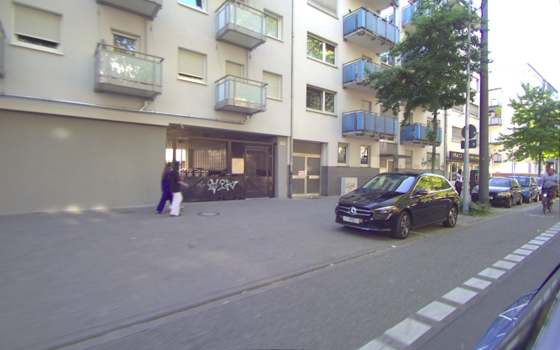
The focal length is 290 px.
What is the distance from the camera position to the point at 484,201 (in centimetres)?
1315

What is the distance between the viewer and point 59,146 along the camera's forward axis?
8947 millimetres

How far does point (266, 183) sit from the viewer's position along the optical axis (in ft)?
45.5

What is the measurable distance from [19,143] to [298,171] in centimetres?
1115

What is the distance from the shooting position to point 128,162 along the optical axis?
10119mm

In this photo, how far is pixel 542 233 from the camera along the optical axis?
7.64 m

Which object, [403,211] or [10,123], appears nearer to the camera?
[403,211]

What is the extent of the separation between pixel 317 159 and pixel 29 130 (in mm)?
12365

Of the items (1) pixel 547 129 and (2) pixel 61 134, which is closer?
(2) pixel 61 134

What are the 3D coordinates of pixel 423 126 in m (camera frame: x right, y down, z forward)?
(10.14, -2.99, 20.02)

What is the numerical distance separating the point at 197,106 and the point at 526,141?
102 feet

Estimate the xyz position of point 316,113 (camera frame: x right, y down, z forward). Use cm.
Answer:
(218, -305, 1565)

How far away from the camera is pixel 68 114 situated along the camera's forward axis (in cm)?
893

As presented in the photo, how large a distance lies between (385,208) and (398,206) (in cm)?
29

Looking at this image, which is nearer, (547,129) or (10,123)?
(10,123)

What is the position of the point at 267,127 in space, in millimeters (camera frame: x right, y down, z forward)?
(-411, -1991, 13391)

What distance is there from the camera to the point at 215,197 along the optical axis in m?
12.4

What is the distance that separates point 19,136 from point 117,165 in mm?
2614

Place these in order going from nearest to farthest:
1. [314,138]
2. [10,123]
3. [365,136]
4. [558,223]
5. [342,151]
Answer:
[10,123], [558,223], [314,138], [365,136], [342,151]

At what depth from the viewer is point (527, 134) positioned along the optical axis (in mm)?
27757

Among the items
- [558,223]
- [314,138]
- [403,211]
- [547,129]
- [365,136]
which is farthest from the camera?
[547,129]

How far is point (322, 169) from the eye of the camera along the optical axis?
16.5 m

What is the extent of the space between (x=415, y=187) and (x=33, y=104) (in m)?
10.8
